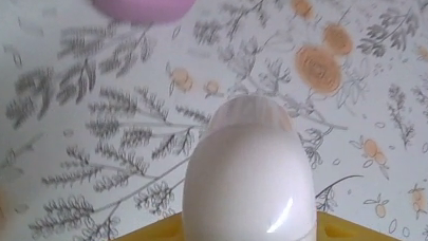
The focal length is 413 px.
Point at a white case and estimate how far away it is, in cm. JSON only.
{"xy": [249, 217], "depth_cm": 5.6}
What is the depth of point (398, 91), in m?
0.33
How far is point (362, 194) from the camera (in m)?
0.26
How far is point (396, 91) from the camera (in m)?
0.33
